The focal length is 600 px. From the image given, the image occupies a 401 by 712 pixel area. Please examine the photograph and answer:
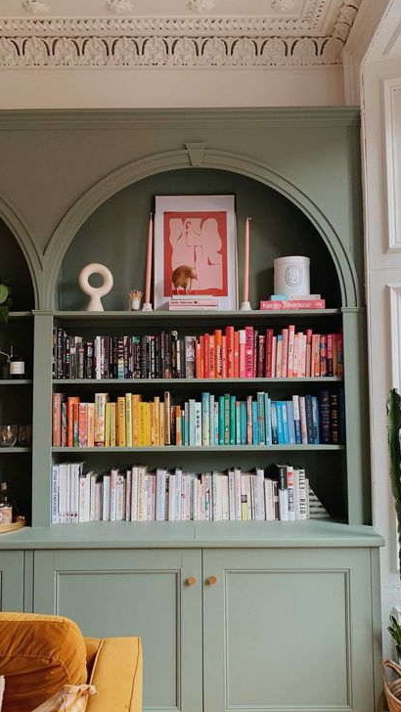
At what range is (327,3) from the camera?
2668 mm

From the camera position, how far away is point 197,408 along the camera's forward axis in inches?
106

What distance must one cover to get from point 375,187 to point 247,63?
949mm

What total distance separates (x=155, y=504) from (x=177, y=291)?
967mm

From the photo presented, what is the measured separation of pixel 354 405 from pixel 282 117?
1.32m

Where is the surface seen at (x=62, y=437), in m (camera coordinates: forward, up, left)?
(2.68, -0.36, 0.62)

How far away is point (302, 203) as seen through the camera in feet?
8.77

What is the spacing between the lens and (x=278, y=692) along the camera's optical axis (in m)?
2.35

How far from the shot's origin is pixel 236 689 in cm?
236

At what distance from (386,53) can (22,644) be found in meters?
2.65

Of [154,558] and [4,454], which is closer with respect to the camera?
[154,558]

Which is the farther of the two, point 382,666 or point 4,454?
point 4,454

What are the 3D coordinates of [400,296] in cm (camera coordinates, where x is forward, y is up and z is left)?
(258, 25, -86)

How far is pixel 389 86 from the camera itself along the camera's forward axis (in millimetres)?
2629

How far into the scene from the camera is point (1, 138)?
2663 millimetres

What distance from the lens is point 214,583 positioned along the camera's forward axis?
7.80 feet

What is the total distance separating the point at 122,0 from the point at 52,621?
2.51 metres

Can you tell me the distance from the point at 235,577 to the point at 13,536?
0.92 metres

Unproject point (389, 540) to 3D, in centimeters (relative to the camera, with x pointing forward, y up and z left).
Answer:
(252, -77, -79)

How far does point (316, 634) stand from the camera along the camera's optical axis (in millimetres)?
2377

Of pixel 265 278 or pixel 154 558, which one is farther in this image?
pixel 265 278
